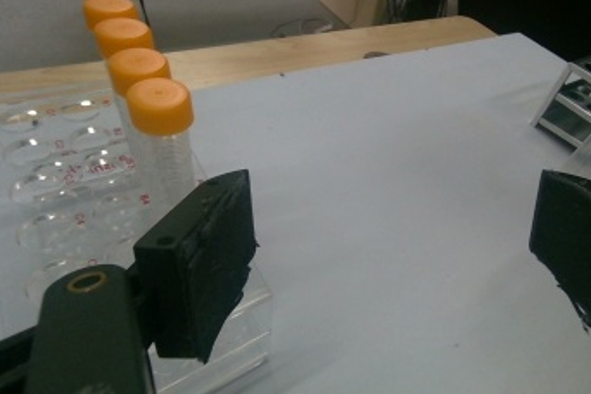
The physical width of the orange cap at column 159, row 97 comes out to 0.020 m.
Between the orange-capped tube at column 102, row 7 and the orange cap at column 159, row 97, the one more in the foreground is the orange cap.
